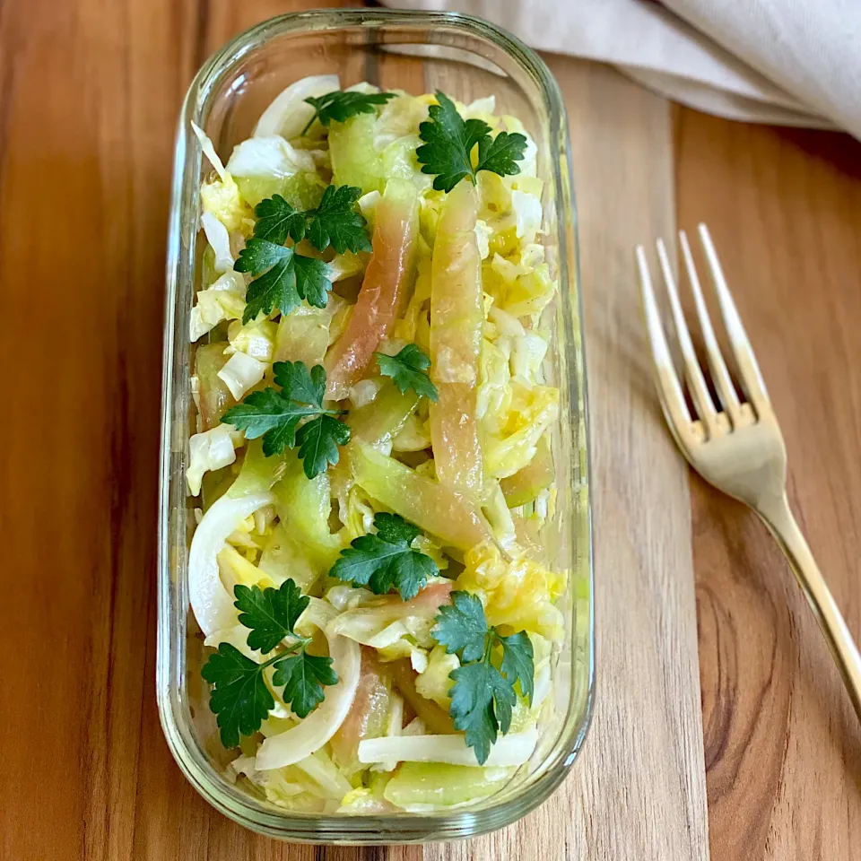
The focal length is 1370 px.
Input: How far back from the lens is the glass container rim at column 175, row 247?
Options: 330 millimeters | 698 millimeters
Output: 330 millimeters
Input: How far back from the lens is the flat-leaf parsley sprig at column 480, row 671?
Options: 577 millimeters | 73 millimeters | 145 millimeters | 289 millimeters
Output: 289 millimeters
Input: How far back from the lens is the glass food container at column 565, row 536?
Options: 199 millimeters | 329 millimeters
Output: 329 millimeters
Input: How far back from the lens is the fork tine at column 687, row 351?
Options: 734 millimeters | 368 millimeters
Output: 368 millimeters
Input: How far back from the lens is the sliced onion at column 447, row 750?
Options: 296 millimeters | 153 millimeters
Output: 296 millimeters
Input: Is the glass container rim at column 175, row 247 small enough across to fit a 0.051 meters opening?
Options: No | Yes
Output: No
